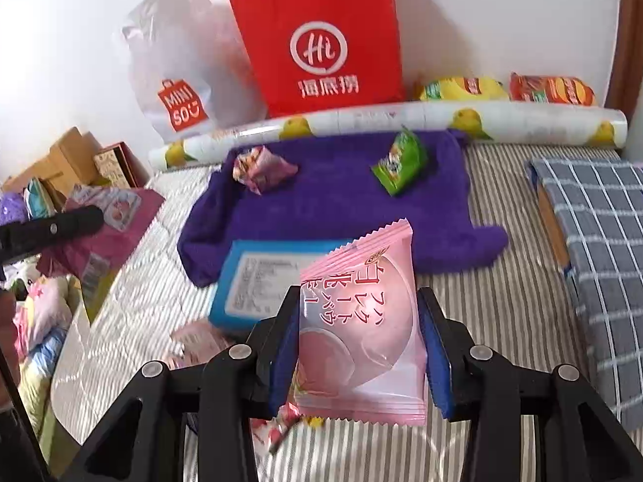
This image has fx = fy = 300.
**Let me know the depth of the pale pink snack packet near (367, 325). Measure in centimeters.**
About 9.6cm from the camera.

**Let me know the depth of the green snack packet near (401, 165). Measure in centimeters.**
About 36.3cm from the camera.

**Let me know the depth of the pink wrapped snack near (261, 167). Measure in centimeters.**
About 38.5cm from the camera.

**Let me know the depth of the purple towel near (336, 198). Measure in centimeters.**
About 38.5cm from the camera.

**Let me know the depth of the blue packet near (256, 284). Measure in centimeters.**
About 24.6cm from the camera.

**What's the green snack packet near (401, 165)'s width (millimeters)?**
My estimate is 47mm.

